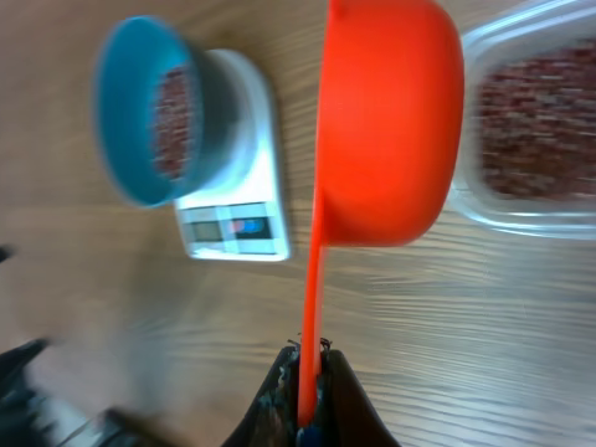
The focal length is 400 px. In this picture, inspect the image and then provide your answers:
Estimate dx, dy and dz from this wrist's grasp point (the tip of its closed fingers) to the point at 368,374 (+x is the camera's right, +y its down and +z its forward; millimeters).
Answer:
(61, 108, 282)

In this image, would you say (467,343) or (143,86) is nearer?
(467,343)

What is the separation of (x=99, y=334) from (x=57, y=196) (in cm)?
26.2

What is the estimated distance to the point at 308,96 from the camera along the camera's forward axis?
37.6 cm

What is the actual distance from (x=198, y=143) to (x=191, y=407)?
41.4cm

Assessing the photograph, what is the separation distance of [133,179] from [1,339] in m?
0.845

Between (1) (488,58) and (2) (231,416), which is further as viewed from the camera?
(2) (231,416)

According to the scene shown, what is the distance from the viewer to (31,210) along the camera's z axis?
846 millimetres

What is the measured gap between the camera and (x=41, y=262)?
0.851 meters

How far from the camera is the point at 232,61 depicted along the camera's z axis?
0.388 m

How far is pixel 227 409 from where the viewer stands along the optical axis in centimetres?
52.3

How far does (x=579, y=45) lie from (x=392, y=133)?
8.28 inches

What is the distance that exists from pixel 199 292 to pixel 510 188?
394 millimetres

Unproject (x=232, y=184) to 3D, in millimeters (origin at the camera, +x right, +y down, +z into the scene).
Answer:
(-66, -40, 415)

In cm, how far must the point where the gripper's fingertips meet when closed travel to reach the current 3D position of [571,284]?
24.6

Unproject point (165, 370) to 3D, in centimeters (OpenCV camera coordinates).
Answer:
(-19.4, 21.7, 60.4)

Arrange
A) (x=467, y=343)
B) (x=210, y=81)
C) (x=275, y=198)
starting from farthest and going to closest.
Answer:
1. (x=275, y=198)
2. (x=210, y=81)
3. (x=467, y=343)

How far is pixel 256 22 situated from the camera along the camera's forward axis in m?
0.404

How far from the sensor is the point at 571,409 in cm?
27.1

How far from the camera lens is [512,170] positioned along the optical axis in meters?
0.252

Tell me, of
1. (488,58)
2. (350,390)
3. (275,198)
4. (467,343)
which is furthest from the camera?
(275,198)

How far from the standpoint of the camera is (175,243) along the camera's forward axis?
1.782 feet

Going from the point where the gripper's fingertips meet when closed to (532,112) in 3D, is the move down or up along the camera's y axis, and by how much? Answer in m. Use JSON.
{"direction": "up", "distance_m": 0.103}

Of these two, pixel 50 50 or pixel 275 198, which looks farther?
pixel 50 50

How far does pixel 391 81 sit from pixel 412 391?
1.083ft

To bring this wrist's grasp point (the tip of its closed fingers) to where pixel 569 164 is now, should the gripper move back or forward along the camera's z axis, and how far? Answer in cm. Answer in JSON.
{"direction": "forward", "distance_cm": 13.6}

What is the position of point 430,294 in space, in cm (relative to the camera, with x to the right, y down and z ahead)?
(10.9, 5.9, 32.7)
